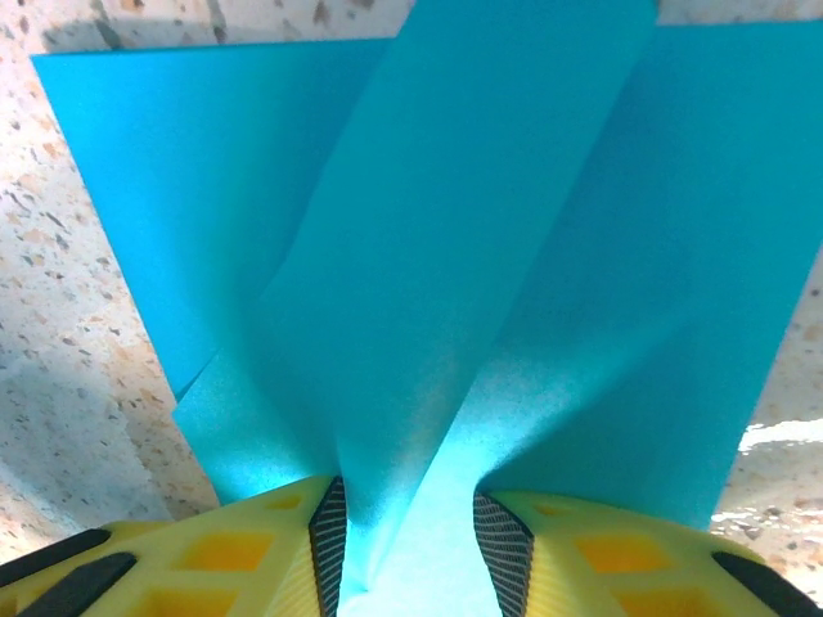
Before approaching the paper at (553, 250), the arm must first move 15 mm to the right and 52 mm up.
